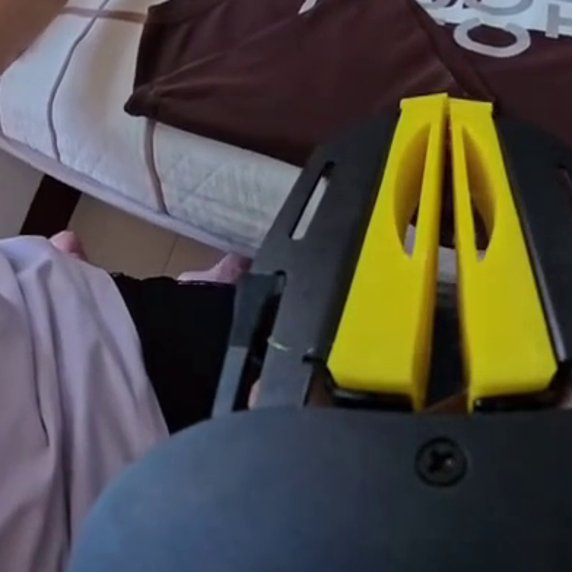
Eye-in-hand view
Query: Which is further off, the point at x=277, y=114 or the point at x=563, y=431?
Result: point at x=277, y=114
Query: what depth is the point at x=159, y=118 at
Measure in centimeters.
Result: 41.4
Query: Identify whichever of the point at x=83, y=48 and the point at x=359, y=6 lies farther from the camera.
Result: point at x=83, y=48
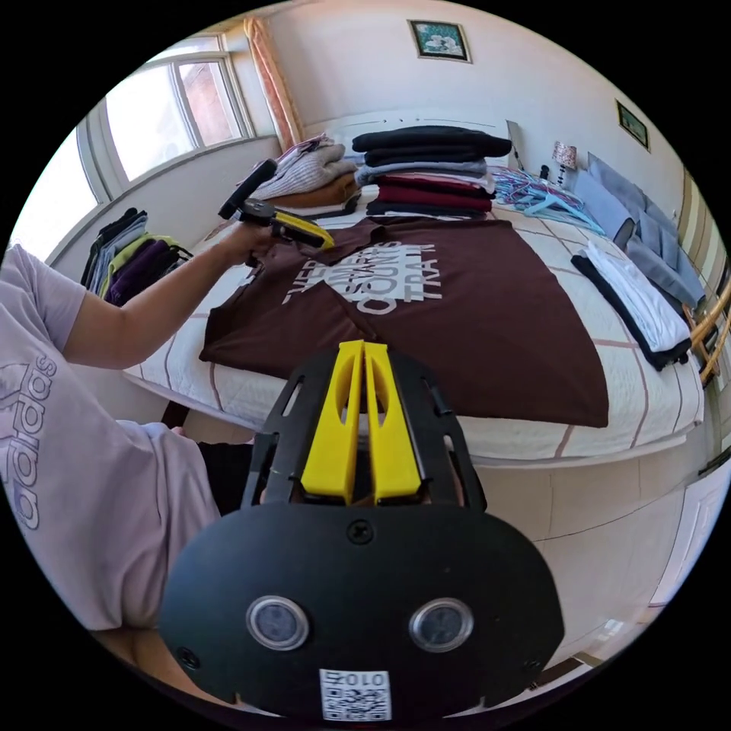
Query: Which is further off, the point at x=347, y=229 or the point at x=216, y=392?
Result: point at x=347, y=229
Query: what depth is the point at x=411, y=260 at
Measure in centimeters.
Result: 43.5
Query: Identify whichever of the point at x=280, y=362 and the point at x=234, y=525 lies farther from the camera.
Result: point at x=280, y=362
